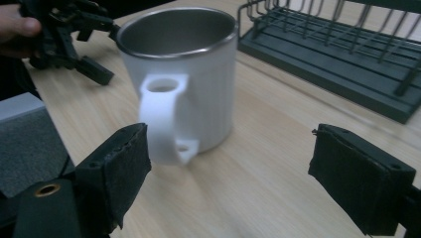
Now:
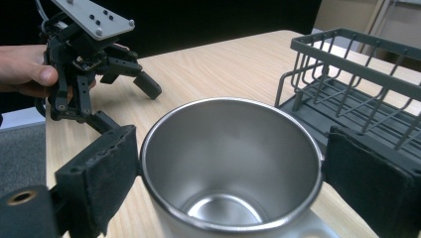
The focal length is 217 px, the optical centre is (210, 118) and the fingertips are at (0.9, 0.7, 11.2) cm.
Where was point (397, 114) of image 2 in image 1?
[331, 24]
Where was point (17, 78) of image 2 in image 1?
[1, 36]
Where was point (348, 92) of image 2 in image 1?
[295, 15]
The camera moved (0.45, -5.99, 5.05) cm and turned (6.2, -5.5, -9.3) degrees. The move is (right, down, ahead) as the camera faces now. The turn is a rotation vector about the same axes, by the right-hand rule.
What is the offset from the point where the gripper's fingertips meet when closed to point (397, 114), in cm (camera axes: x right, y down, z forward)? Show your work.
Match in image 1: (331, 24)
Lens distortion: small
Corrected for the turn = (331, 24) rotated by (-6.2, 5.5, 9.3) degrees = (367, 68)
Disparity in y = 68 - 114 = -46 px
Pixels from centre = 68 - 118 = -50 px
Depth = (focal length × move down - pixels from centre × move ahead) / disparity = (217 × (-5.99) - (-50) × 5.05) / (-46) = (-1299.83 - (-252.5)) / (-46) = -1047.33 / (-46) = 22.8 cm
Right of the camera ≈ 20.0 cm
Down from the camera ≈ -0.5 cm
Offset = (right, down, depth) - fingertips = (20.0, -0.5, 22.8) - (0.9, 0.7, 11.2) = (19.1, -1.2, 11.6) cm
Between the fingers? no
